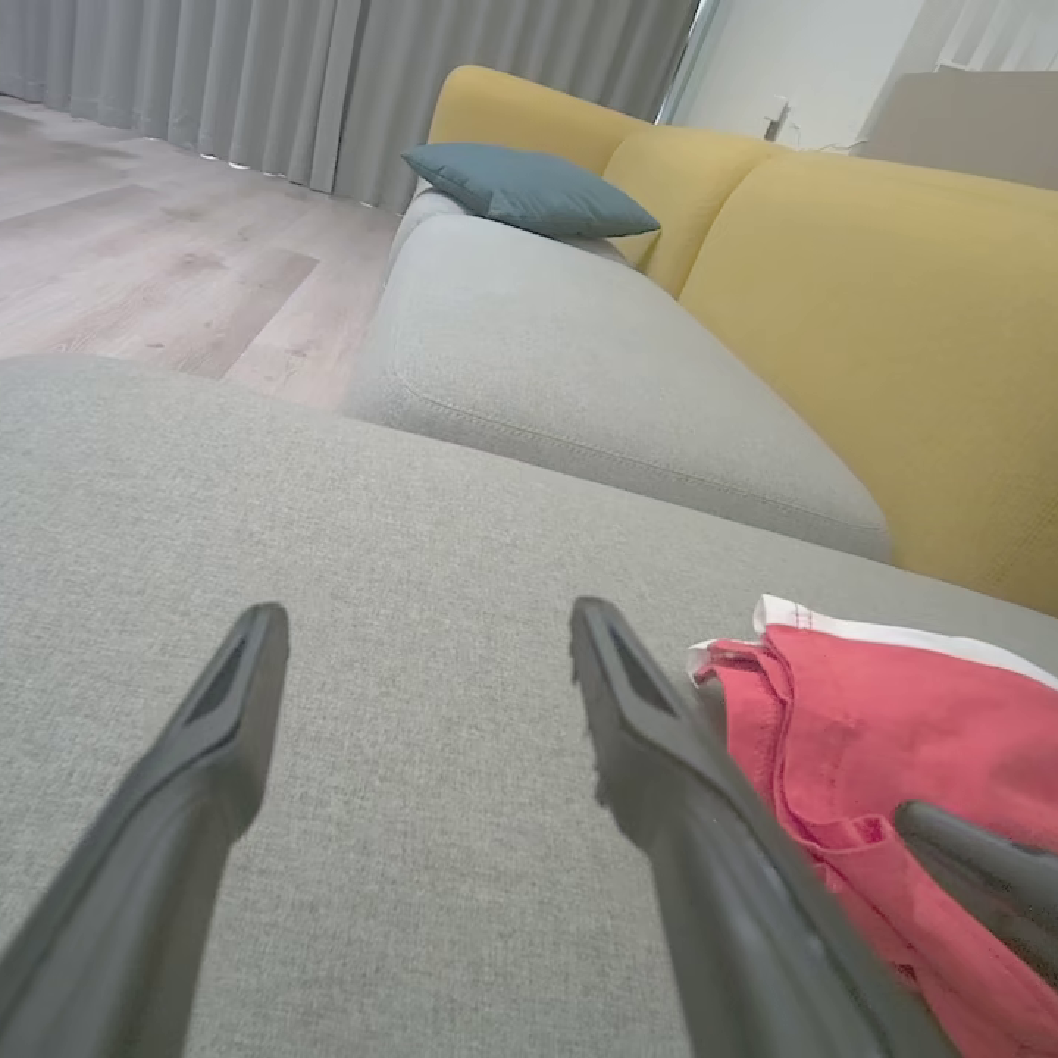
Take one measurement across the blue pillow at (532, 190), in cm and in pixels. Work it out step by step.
Actual span ≈ 65.2 cm
Edges: (405, 152), (657, 228)
Span in the image = sqrt((657 - 405)^2 + (228 - 152)^2) = 263 px
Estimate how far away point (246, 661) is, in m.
0.092
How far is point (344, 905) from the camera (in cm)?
19.6
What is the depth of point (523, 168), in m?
1.678
